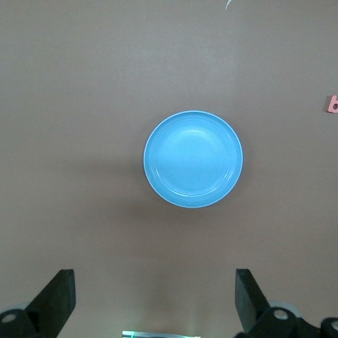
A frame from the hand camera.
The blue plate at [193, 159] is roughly 19.9 centimetres across.
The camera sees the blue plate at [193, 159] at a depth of 56.1 centimetres.
